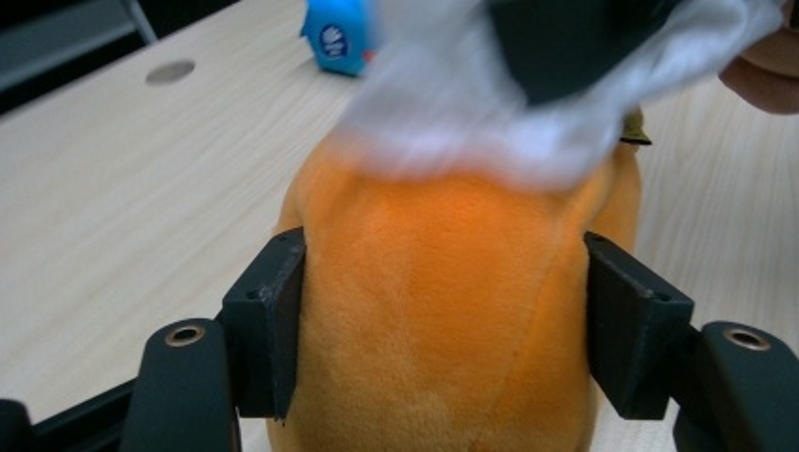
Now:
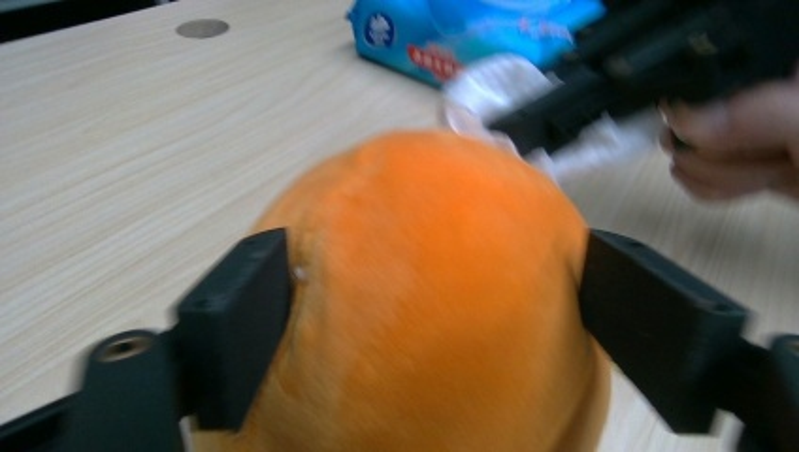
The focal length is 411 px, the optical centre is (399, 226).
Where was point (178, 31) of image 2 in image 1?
[148, 81]
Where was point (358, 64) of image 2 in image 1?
[322, 78]
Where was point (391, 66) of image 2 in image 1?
[351, 74]
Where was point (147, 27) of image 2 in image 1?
[122, 81]
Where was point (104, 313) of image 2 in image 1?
[98, 372]
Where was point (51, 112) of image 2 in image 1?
[41, 184]
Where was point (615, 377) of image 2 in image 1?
hidden
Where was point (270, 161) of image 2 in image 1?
[241, 194]
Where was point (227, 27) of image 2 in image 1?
[193, 66]
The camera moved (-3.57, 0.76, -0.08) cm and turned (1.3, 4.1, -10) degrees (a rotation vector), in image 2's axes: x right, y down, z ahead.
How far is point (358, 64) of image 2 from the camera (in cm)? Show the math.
Same point in image 1: (322, 78)
Lens distortion: small
Corrected for the turn = (322, 78) rotated by (-1.3, -4.1, 10) degrees = (318, 73)
Disparity in x = 318 - 358 = -40 px
Pixels from centre = 318 - 399 = -81 px
Depth = (focal length · move right - pixels from centre · move ahead) / disparity = (411 · (-3.57) - (-81) · (-0.08)) / (-40) = (-1467.27 - 6.48) / (-40) = -1473.75 / (-40) = 36.8 cm
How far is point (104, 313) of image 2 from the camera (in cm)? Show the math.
Same point in image 1: (98, 372)
Lens distortion: small
Corrected for the turn = (98, 372) rotated by (-1.3, -4.1, 10) degrees = (24, 331)
Disparity in x = 24 - 104 = -80 px
Pixels from centre = 24 - 399 = -375 px
Depth = (focal length · move right - pixels from centre · move ahead) / disparity = (411 · (-3.57) - (-375) · (-0.08)) / (-80) = (-1467.27 - 30) / (-80) = -1497.27 / (-80) = 18.7 cm
